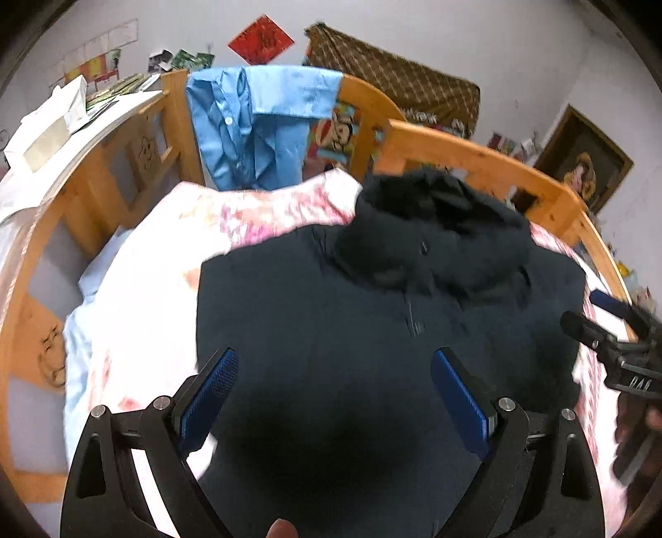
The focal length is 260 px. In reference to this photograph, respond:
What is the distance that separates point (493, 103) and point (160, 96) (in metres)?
2.44

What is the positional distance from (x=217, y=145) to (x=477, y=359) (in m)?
0.82

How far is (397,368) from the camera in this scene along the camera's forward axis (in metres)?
0.21

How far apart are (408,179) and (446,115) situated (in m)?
2.08

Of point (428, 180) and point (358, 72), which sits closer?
point (428, 180)

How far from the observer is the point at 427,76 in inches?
54.86

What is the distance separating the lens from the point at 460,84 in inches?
55.50

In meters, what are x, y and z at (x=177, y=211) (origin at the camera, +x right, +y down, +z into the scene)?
(-0.205, -0.084, 0.281)

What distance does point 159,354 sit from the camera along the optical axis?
0.19m

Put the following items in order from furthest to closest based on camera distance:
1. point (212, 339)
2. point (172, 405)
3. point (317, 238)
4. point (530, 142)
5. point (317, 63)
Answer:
point (530, 142) → point (317, 63) → point (317, 238) → point (212, 339) → point (172, 405)

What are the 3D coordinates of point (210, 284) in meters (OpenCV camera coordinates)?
(-0.127, 0.009, 0.241)

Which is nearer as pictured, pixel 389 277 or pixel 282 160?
pixel 389 277

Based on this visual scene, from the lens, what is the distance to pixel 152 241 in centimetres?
25.3

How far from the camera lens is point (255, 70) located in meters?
0.50

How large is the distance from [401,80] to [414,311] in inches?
77.98

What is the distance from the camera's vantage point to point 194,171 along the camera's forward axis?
73.8 cm

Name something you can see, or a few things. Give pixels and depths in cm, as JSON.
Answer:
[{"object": "floral bedspread", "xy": [157, 290], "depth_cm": 22.3}]

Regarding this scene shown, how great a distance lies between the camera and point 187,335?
21.5 centimetres
